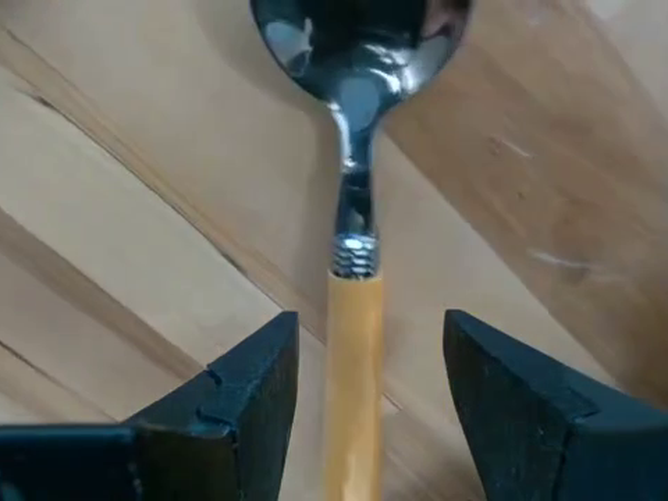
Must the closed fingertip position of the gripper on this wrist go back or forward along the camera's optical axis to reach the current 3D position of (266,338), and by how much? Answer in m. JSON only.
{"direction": "back", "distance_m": 0.022}

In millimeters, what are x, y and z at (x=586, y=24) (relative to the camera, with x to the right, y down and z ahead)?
(51, -46, 91)

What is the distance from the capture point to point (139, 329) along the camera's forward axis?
14.4cm

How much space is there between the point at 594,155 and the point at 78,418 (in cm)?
19.0

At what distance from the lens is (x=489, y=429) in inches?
3.23

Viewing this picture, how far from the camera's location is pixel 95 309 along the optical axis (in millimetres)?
143

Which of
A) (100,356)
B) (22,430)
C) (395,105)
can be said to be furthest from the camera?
(100,356)

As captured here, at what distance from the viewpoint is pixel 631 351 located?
0.126m

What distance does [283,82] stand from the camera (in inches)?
4.08

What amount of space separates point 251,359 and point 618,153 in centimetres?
9.2

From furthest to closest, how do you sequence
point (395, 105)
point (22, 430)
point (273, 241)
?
point (273, 241) > point (395, 105) > point (22, 430)

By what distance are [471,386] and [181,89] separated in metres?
0.093

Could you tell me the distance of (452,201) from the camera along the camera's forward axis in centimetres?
11.2

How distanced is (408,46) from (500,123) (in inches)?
1.12

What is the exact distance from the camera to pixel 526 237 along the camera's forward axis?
0.114 m

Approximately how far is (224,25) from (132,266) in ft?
0.240

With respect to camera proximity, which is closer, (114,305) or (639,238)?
(639,238)

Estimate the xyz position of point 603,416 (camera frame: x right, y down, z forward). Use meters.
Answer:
(0.036, 0.022, 0.059)

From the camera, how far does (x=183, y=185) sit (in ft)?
0.390

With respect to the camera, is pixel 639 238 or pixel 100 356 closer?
pixel 639 238

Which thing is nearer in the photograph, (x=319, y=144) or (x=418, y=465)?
(x=319, y=144)

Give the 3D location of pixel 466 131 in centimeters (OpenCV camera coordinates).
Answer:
(3.1, -2.7, 10.4)

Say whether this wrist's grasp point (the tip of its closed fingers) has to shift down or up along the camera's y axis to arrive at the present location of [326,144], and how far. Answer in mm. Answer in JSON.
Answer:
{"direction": "up", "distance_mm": 45}

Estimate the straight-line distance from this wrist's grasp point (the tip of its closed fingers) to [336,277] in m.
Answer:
0.017

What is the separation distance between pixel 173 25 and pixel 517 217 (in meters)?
0.092

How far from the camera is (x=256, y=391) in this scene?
66mm

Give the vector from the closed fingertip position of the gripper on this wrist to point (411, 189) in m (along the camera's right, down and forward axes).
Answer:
(0.008, -0.034, 0.003)
